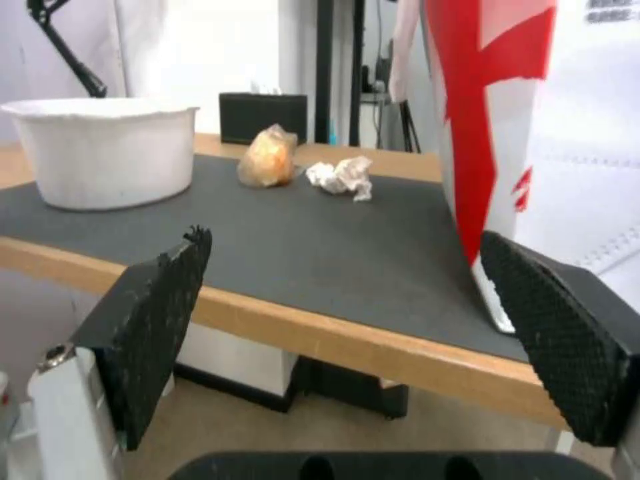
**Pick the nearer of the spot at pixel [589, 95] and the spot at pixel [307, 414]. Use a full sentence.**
Of the spot at pixel [589, 95] and the spot at pixel [307, 414], the camera is closer to the spot at pixel [589, 95].

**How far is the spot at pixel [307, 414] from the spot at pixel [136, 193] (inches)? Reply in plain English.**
Straight-line distance, the spot at pixel [307, 414] to the spot at pixel [136, 193]: 38.6 in.

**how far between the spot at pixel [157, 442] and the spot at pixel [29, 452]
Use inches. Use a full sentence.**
The actual distance between the spot at pixel [157, 442] and the spot at pixel [29, 452] is close to 49.4 in.

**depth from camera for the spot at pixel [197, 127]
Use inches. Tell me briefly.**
The spot at pixel [197, 127] sits 39.7 in from the camera.

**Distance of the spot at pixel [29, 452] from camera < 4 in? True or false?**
true

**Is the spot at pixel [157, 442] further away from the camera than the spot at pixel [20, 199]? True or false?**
true

